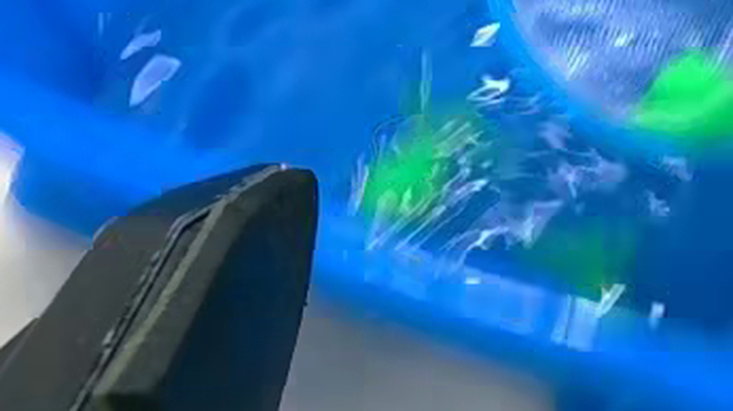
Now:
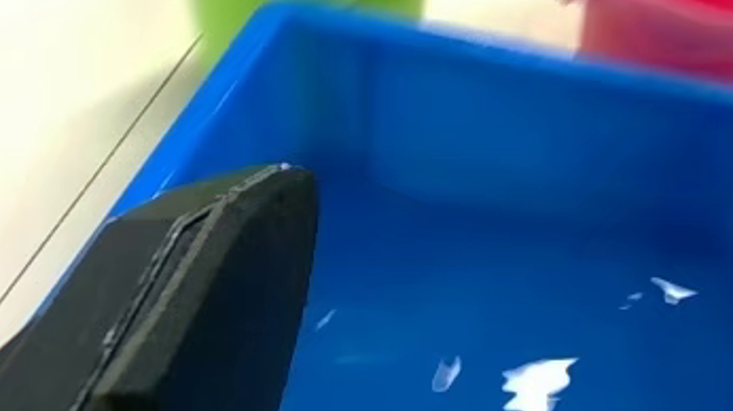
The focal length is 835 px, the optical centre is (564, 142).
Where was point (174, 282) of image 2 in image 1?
on the gripper
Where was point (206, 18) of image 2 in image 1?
out of view
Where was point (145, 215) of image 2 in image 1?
on the gripper
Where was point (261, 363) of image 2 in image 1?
on the gripper
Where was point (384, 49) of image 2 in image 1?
out of view
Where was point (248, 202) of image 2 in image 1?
on the gripper
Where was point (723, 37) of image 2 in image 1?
out of view
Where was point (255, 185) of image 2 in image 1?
on the gripper
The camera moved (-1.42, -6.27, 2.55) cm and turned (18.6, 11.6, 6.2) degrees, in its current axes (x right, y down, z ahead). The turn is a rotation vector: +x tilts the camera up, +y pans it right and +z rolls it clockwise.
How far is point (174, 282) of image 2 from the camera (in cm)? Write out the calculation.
Same point in image 1: it moves with the camera, so can't triangulate
Depth by eye ~ 6.3 cm
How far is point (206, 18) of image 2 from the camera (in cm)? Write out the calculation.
Same point in image 1: out of view, so can't triangulate
Depth by eye ~ 31.7 cm
